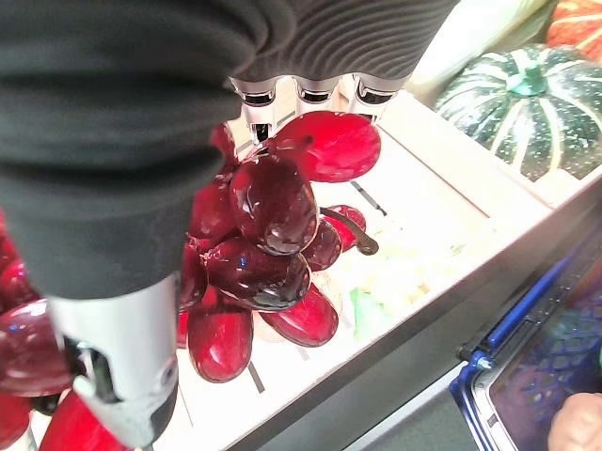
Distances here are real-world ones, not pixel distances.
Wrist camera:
point x=470, y=127 ↔ point x=471, y=61 distance ... 117 mm
point x=562, y=109 ↔ point x=483, y=207 distance ... 131 mm
point x=501, y=37 ↔ point x=488, y=146 distance ... 195 mm
viewer distance to point x=311, y=47 ... 83 mm
d_depth(point x=501, y=37, point x=562, y=109) ... 82 mm
point x=471, y=61 distance from viewpoint ... 405 mm
